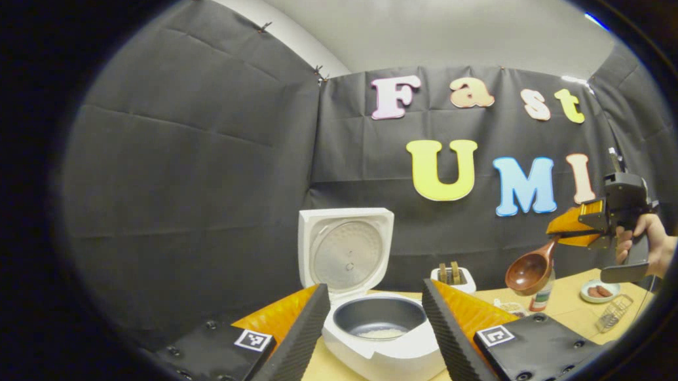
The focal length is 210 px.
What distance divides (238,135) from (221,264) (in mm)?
596

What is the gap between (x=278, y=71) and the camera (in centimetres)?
98.7

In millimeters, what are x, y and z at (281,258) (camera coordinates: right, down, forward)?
(-288, 369, 937)

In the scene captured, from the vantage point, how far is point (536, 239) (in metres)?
0.669

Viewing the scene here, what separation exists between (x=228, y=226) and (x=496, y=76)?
1.677 metres

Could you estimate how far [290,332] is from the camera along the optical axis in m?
0.081

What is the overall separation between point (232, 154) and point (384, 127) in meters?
0.791

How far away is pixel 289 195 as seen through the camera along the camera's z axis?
3.432ft

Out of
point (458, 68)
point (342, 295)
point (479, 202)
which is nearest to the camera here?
point (342, 295)

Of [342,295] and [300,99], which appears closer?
[342,295]

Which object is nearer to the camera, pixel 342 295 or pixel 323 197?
pixel 342 295

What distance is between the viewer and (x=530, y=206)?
2.325 ft

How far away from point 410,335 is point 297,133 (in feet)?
3.720

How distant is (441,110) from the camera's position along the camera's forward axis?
3.190 ft

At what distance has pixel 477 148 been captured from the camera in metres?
0.859

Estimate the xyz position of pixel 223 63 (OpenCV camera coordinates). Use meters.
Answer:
(-0.556, -0.643, 0.668)

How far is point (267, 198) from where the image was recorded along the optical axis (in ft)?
3.047
